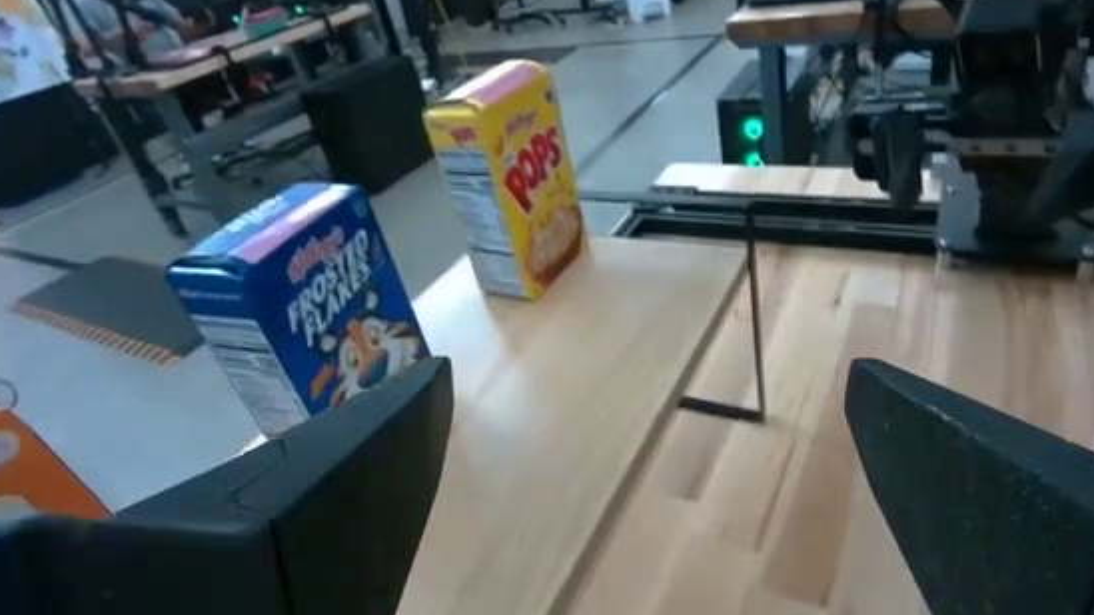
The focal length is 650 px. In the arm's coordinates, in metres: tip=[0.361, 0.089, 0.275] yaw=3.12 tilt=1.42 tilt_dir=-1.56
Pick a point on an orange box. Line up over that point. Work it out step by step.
Orange box: at (16, 480)
Spot straight below the gripper: below the picture
Offset right in the picture ~ -0.188 m
Offset up in the picture ~ 0.046 m
Picture right, in the arm's axes = (cos(yaw), sin(yaw)) = (cos(3.12), sin(3.12)) = (-1.000, 0.022)
Picture up, in the arm's axes = (-sin(yaw), cos(yaw)) = (-0.022, -1.000)
Move = offset right * picture right + offset up * picture up = -0.188 * (-1.000, 0.022) + 0.046 * (-0.022, -1.000) = (0.187, -0.050) m
Goal = tip + move = (0.361, 0.089) + (0.187, -0.050) = (0.548, 0.039) m
Length of the move = sqrt(0.187**2 + (-0.050)**2) = 0.194 m
Lined up before moving (within 0.02 m)? 0.194 >= 0.02, so no
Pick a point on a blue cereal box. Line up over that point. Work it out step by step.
Blue cereal box: at (286, 284)
Spot straight below the gripper: below the picture
Offset right in the picture ~ -0.135 m
Offset up in the picture ~ 0.122 m
Picture right, in the arm's axes = (cos(yaw), sin(yaw)) = (cos(3.12), sin(3.12)) = (-1.000, 0.022)
Picture up, in the arm's axes = (-sin(yaw), cos(yaw)) = (-0.022, -1.000)
Move = offset right * picture right + offset up * picture up = -0.135 * (-1.000, 0.022) + 0.122 * (-0.022, -1.000) = (0.132, -0.125) m
Goal = tip + move = (0.361, 0.089) + (0.132, -0.125) = (0.493, -0.036) m
Length of the move = sqrt(0.132**2 + (-0.125)**2) = 0.182 m
Lined up before moving (within 0.02 m)? 0.182 >= 0.02, so no
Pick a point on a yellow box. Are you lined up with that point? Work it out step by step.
Yellow box: at (496, 124)
Spot straight below the gripper: below the picture
Offset right in the picture ~ -0.071 m
Offset up in the picture ~ 0.258 m
Picture right, in the arm's axes = (cos(yaw), sin(yaw)) = (cos(3.12), sin(3.12)) = (-1.000, 0.022)
Picture up, in the arm's axes = (-sin(yaw), cos(yaw)) = (-0.022, -1.000)
Move = offset right * picture right + offset up * picture up = -0.071 * (-1.000, 0.022) + 0.258 * (-0.022, -1.000) = (0.065, -0.260) m
Goal = tip + move = (0.361, 0.089) + (0.065, -0.260) = (0.426, -0.171) m
Length of the move = sqrt(0.065**2 + (-0.260)**2) = 0.268 m
Lined up (within 0.02 m)? 0.268 >= 0.02, so no
